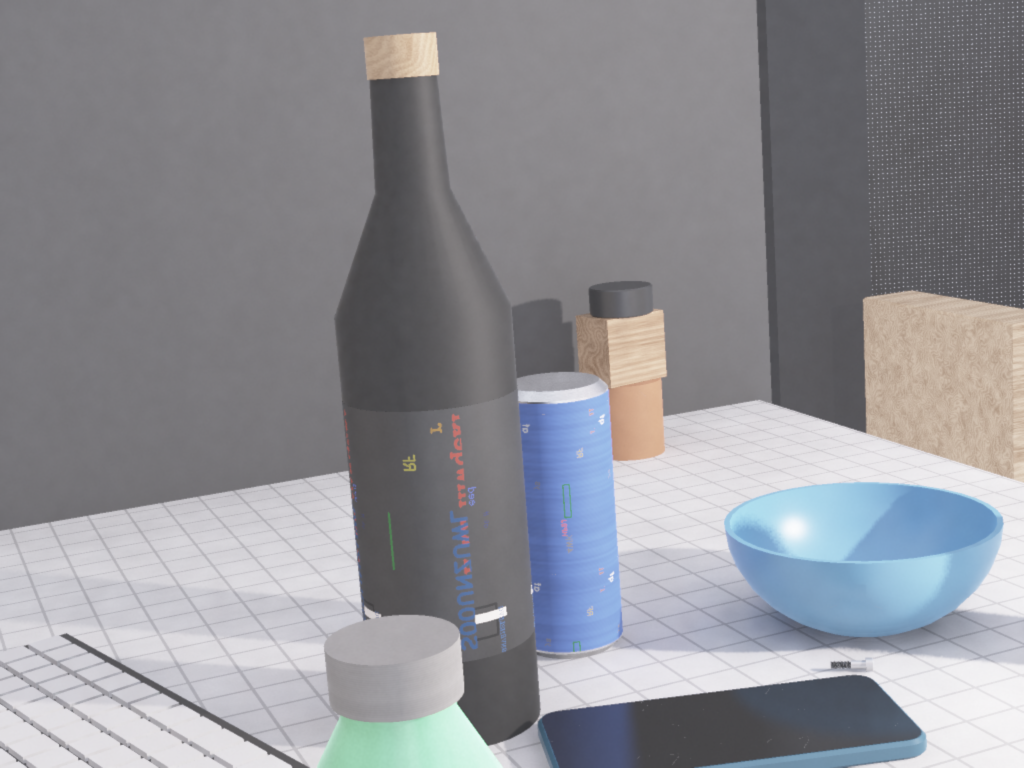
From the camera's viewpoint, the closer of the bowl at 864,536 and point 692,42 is the bowl at 864,536.
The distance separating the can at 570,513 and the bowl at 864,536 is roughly 18.9 centimeters.
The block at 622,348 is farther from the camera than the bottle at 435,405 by 47.2 centimeters.
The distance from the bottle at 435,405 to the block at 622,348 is 48.6 centimeters.
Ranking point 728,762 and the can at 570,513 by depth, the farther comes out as the can at 570,513.
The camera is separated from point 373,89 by 63.7 centimeters.
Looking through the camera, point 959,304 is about 295.8 centimeters away.
